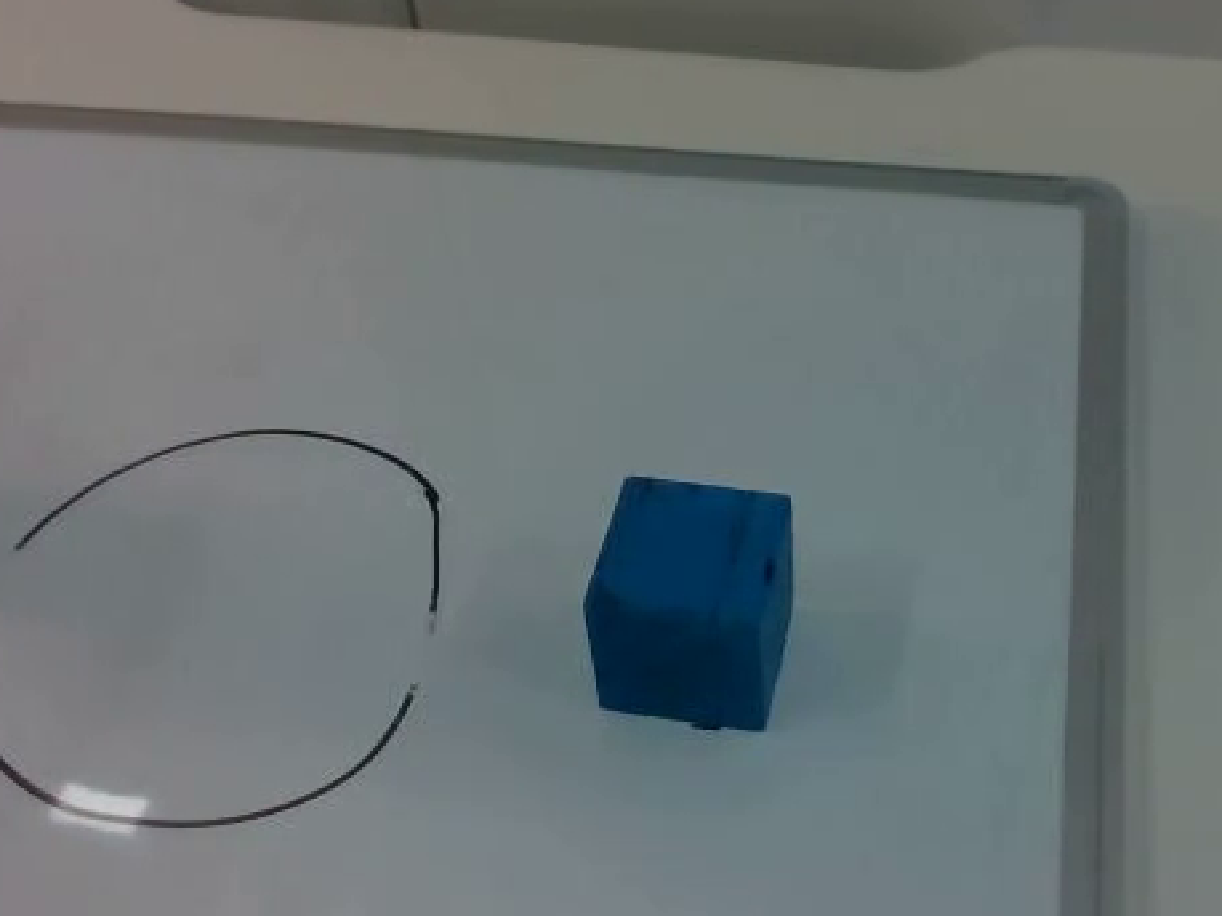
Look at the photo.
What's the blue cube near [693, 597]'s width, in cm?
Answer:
That'd be about 6 cm.
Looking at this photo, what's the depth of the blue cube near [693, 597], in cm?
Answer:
Estimated at 43 cm.
